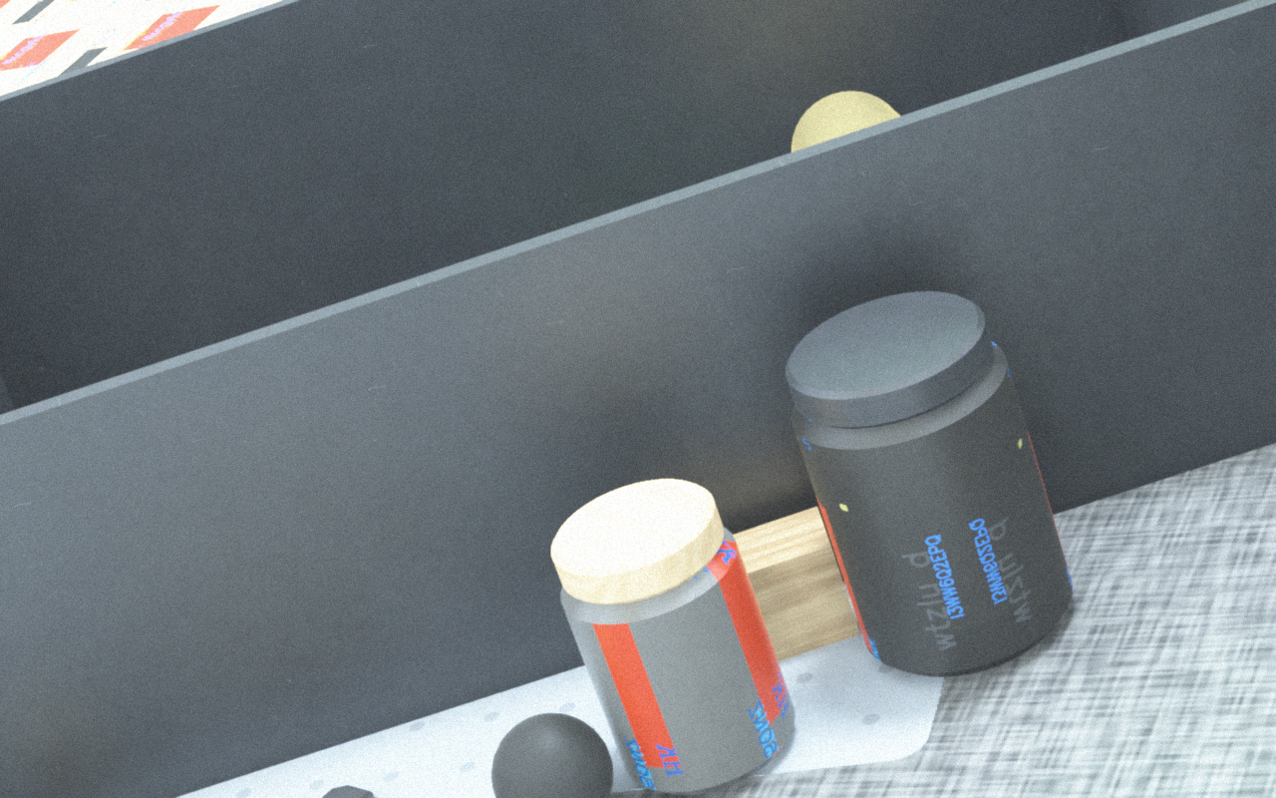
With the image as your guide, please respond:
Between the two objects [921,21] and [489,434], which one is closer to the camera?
[489,434]

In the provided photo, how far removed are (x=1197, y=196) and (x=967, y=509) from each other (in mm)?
156

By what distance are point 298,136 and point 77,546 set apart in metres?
0.398

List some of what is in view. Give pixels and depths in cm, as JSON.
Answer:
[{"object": "jar", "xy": [672, 637], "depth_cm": 103.3}]

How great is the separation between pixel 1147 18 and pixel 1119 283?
325 millimetres

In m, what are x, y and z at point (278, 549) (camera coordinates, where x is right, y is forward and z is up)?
(-0.134, 1.139, -0.056)

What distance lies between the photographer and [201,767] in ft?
3.857

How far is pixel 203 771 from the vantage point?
1.176 metres

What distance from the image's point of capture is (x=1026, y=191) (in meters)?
1.103

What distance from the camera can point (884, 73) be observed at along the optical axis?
1.495 metres

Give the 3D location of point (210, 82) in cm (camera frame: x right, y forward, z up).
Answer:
(-20.5, 146.8, 15.2)

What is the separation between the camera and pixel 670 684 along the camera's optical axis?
1.041m

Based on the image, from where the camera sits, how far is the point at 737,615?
1045 mm

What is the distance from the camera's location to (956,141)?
1093mm

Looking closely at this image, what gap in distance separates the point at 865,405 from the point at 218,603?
0.270 meters

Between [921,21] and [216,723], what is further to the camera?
[921,21]

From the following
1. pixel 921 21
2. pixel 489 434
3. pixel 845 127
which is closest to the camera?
pixel 489 434

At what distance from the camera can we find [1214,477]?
3.767 ft
